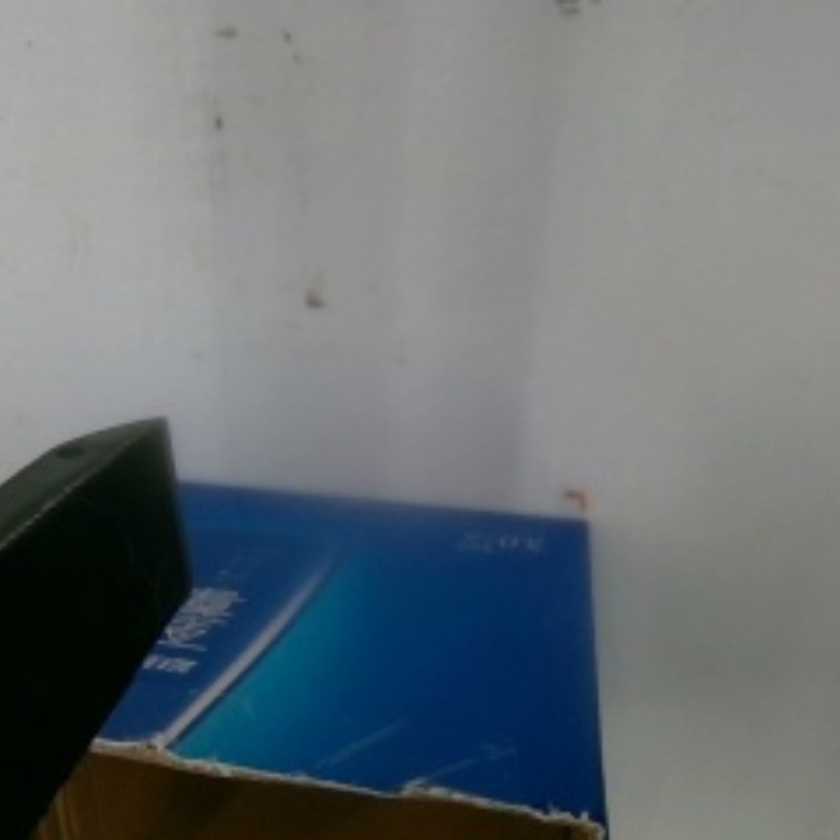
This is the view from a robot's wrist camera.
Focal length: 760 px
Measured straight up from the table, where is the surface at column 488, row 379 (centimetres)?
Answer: 0.0 cm
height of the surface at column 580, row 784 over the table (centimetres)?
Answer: 15.0 cm
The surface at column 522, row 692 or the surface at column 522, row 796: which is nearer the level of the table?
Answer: the surface at column 522, row 692
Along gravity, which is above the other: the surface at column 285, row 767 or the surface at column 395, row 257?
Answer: the surface at column 285, row 767
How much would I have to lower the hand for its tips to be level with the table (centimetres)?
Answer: 19.0 cm
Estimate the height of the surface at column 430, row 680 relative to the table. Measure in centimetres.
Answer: 12.0 cm
